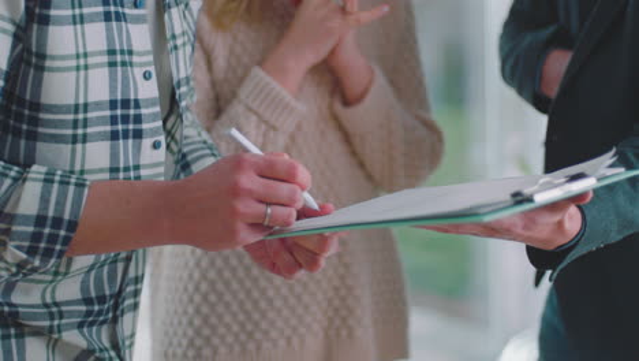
Q1. Estimate the distance from the camera to the cuff of sleeve at (x=271, y=100). (in m) Return JSON.
A1. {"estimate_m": 1.60}

Q2. What's the distance to the white pen at (x=260, y=152) from the camera position? (in m) Return JSON.
A2. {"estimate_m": 1.18}

Q3. Could you work out the distance between the white pen at (x=260, y=152) and the cuff of sleeve at (x=271, y=100)? (in m) Return JSON.
A3. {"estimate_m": 0.42}

Q4. What length does the cuff of sleeve at (x=271, y=100) have? (in m) Return JSON.
A4. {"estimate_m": 0.11}

